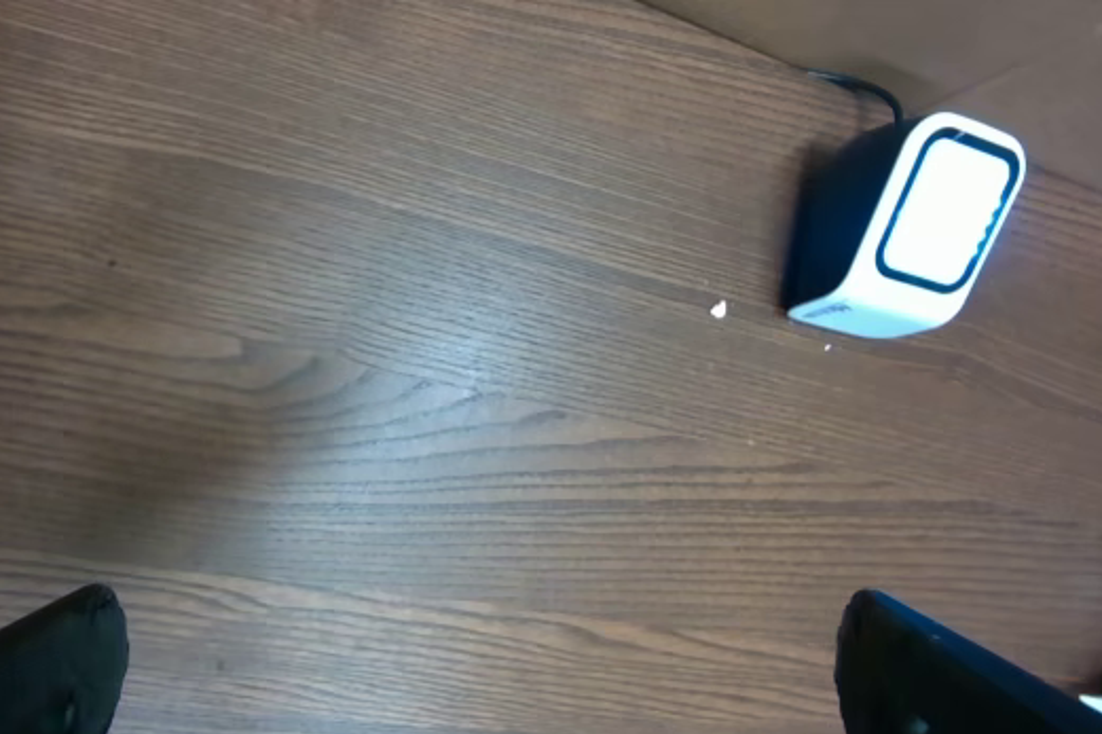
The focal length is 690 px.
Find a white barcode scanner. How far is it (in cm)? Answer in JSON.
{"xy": [908, 199], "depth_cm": 38.2}
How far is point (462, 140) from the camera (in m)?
0.39
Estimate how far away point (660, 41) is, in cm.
42.3
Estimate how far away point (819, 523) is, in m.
0.47
